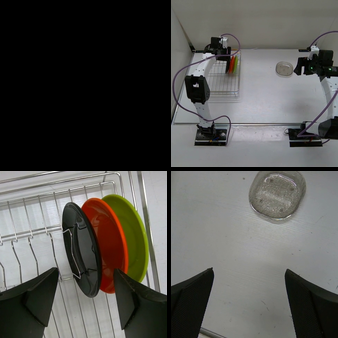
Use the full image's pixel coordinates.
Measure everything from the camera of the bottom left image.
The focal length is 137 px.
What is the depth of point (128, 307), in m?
0.09
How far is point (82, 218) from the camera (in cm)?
16.1
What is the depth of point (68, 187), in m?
0.28
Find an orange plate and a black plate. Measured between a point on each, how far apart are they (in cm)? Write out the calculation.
Orange plate: at (110, 244), depth ≈ 18.6 cm
Black plate: at (82, 258), depth ≈ 20.6 cm
Gap across the image ≈ 4.3 cm
Depth gap = 20.6 − 18.6 = 2.0 cm
Distance = √(gap across the image² + depth gap²) = √(4.3² + 2.0²) = 4.7 cm
